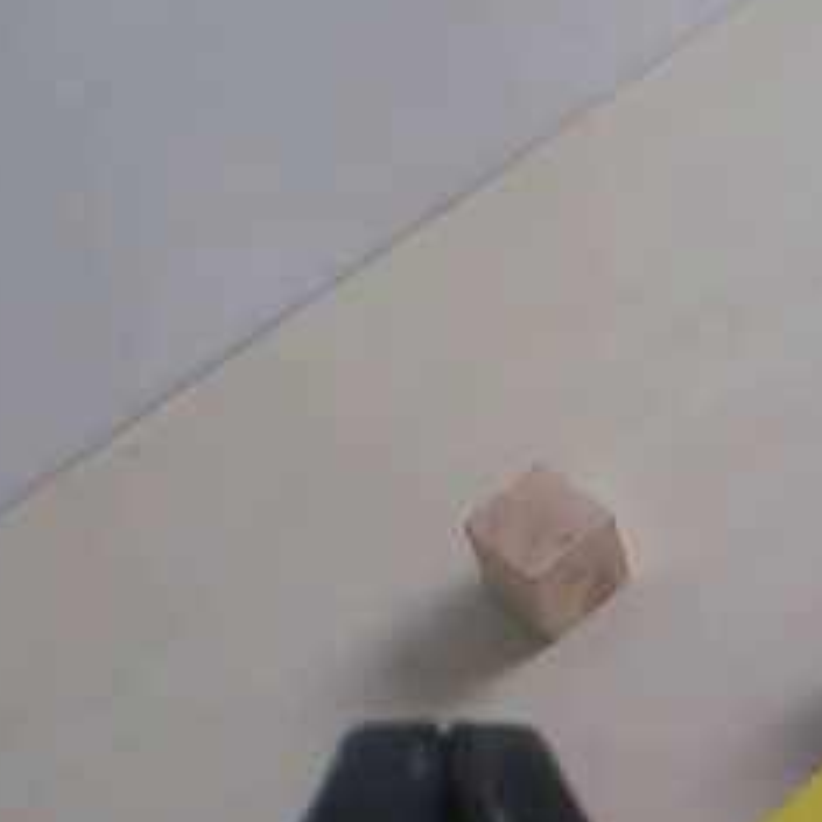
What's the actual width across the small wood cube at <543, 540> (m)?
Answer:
0.055 metres.
